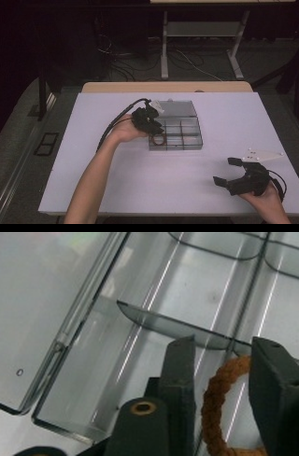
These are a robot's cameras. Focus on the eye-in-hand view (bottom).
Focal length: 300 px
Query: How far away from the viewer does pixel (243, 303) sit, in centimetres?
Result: 16.1 cm
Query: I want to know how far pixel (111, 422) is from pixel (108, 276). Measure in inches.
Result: 2.9 in
